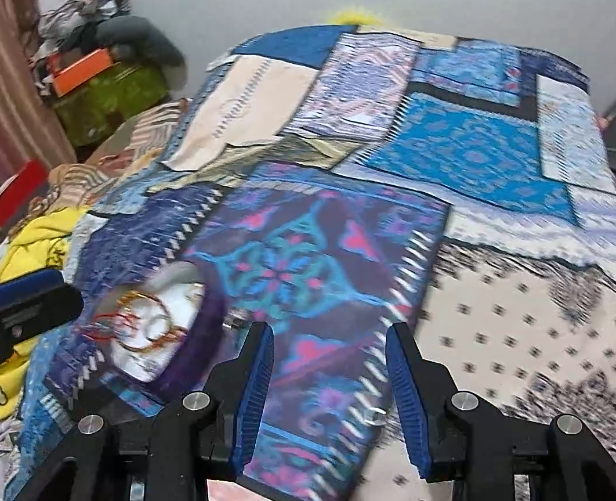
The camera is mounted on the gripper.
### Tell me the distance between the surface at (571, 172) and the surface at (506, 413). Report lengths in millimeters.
about 381 millimeters

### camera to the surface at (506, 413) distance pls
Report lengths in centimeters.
about 17.3 centimeters

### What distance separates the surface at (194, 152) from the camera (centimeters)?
about 54.1 centimeters

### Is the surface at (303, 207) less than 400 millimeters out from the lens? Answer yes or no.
yes

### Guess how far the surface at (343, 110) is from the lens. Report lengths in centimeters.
about 54.5 centimeters

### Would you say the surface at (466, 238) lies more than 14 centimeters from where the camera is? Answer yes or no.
yes

